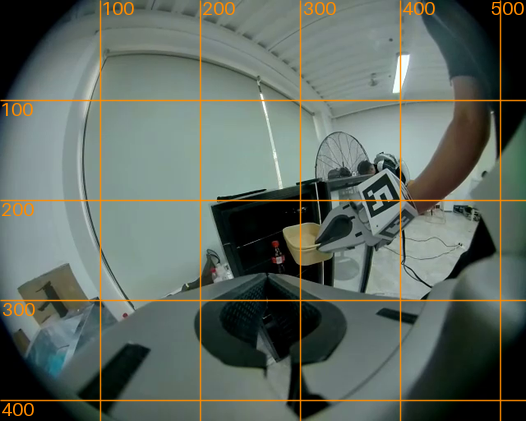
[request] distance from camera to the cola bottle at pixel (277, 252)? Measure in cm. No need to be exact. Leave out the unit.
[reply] 53
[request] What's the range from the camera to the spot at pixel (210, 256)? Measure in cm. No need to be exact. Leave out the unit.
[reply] 95
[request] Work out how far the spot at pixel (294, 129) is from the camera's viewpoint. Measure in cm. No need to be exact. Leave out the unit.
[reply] 187
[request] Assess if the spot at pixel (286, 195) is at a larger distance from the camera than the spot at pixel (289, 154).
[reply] nope
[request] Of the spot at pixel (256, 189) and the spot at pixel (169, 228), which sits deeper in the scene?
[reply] spot at pixel (256, 189)
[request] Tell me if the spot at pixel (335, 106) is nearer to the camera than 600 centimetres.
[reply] yep
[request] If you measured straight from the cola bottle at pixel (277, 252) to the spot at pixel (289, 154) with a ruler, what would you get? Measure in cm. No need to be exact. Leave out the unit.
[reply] 158
